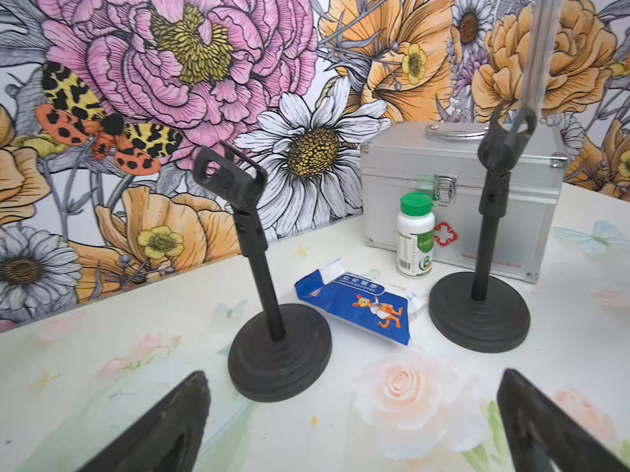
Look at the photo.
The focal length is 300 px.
est. length of the white plastic bottle near [414, 250] (centimeters):
11.2
gripper opening for the white plastic bottle near [414, 250] (centimeters):
4.7
camera depth of the case near [417, 157] (centimeters):
40.0
